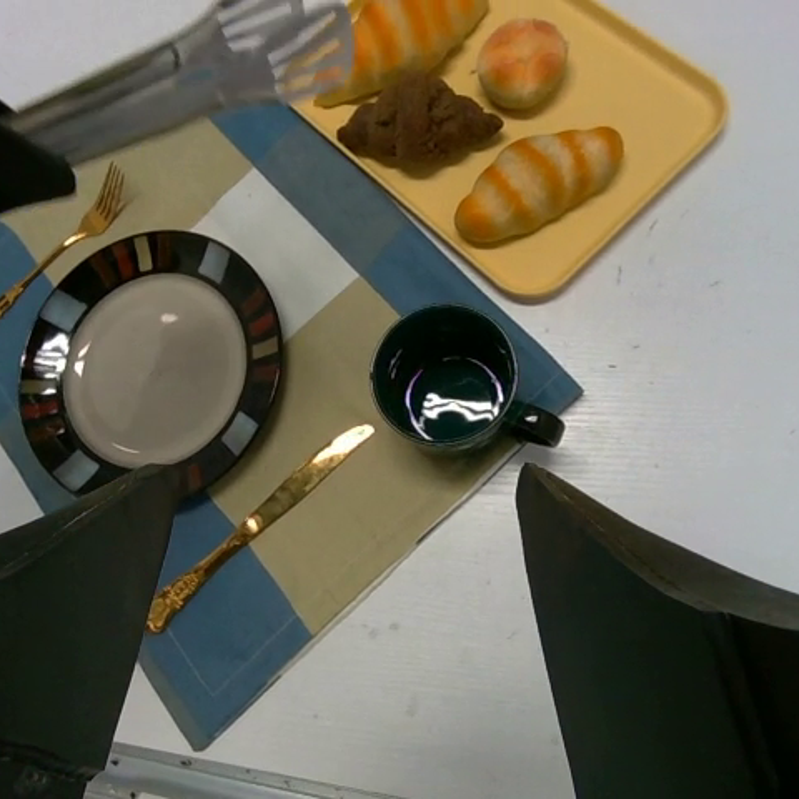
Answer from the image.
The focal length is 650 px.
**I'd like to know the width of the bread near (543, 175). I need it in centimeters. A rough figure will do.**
6 centimeters

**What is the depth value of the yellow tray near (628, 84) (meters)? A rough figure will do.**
0.49 meters from the camera.

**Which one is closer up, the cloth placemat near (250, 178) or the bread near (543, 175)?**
The nearer one is the bread.

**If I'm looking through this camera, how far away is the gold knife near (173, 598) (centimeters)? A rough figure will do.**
48 centimeters.

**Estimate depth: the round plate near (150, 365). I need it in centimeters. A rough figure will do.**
I'd estimate 52 centimeters.

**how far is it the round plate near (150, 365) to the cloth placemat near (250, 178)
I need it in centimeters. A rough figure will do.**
approx 18 centimeters

